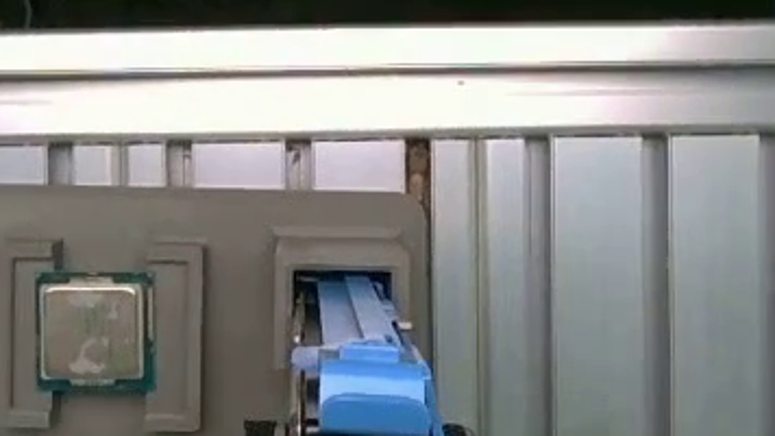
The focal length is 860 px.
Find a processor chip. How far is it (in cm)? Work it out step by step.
Position in the image: (92, 312)
Edge pixels: (94, 273), (94, 389)
Size in the image = 389 − 273 = 116 px
True size ≈ 3.6 cm
Distance from the camera = focal length × true size ÷ size in the image = 860 × 3.6 ÷ 116 = 26.7 cm
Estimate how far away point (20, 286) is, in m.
0.273
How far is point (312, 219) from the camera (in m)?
0.280
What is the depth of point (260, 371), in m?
0.280
